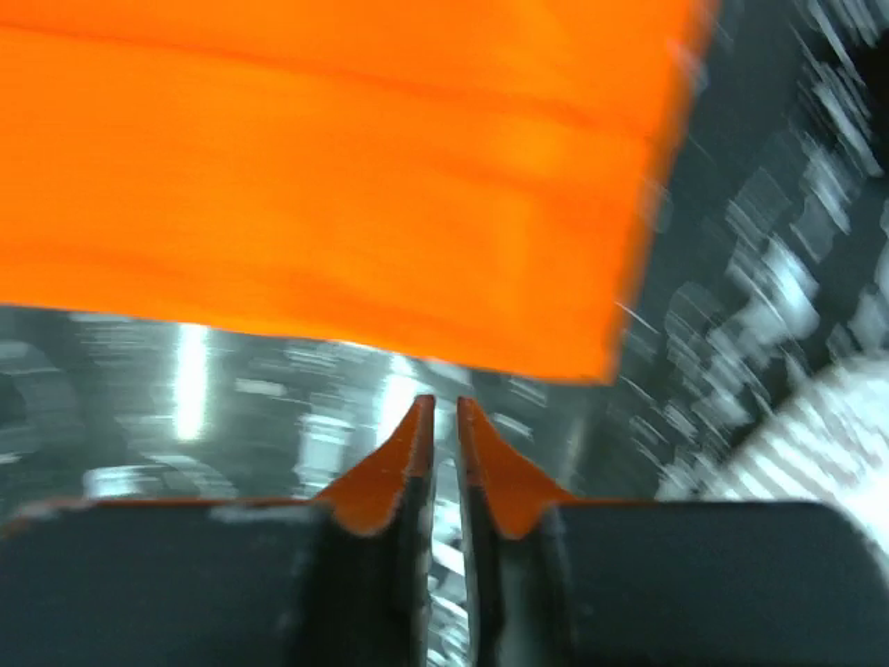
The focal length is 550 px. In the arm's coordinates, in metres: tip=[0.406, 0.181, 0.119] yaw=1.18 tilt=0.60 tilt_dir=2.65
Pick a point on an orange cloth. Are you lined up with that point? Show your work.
Orange cloth: pixel (406, 177)
Going straight down, the gripper lands at: (430, 319)
Error right in the image ≈ -0.010 m
Error up in the image ≈ 0.063 m
Image right, in the arm's axes = (cos(yaw), sin(yaw)) = (cos(1.18), sin(1.18)) = (0.381, 0.925)
Image up, in the arm's axes = (-sin(yaw), cos(yaw)) = (-0.925, 0.381)
Move = error right × image right + error up × image up = -0.010 × (0.381, 0.925) + 0.063 × (-0.925, 0.381) = (-0.062, 0.015) m
Goal = tip + move = (0.406, 0.181) + (-0.062, 0.015) = (0.344, 0.196) m
Distance to move = √((-0.062)² + 0.015²) = 0.064 m
Lined up (within 0.02 m)? 0.064 ≥ 0.02, so no
